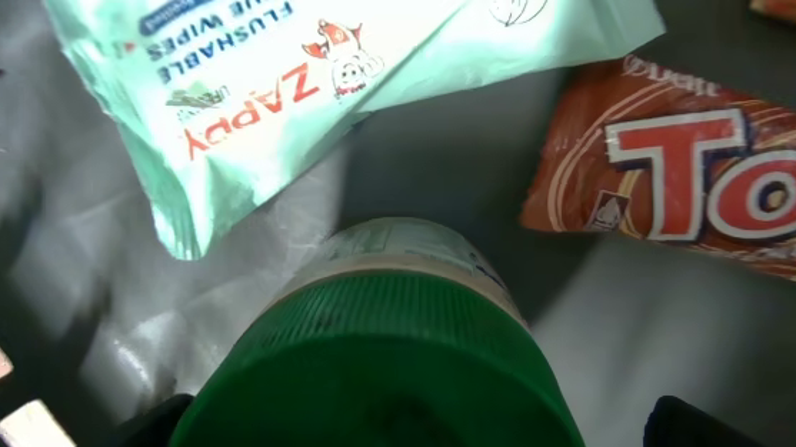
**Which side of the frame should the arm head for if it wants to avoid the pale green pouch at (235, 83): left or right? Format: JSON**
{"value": "right"}

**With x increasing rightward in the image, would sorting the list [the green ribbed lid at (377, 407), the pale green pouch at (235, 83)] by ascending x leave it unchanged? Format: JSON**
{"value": "no"}

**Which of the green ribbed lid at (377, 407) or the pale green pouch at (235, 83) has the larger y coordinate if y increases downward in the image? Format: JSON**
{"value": "the green ribbed lid"}

